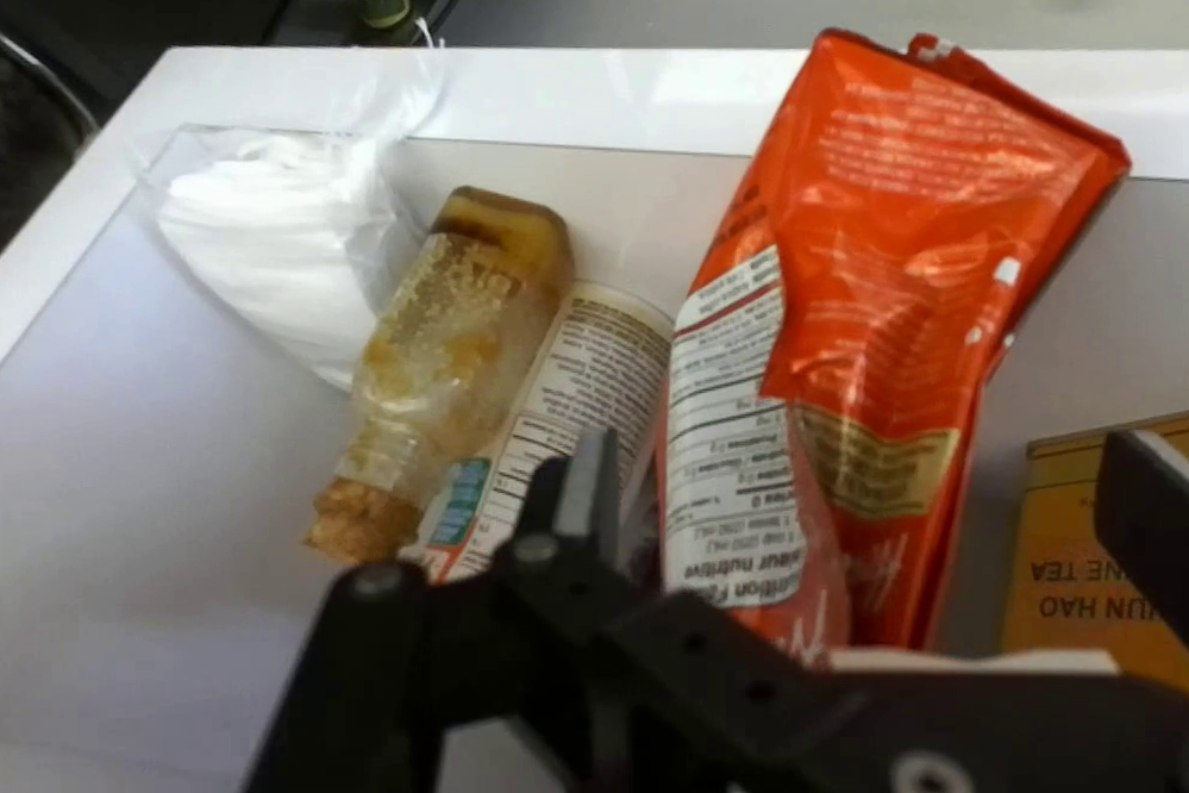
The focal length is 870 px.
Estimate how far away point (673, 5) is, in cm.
62.1
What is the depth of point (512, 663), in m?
0.114
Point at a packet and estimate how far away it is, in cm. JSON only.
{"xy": [928, 182], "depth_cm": 16.7}
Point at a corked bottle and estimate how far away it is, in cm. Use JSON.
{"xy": [457, 337], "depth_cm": 25.6}
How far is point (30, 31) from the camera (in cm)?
30.8
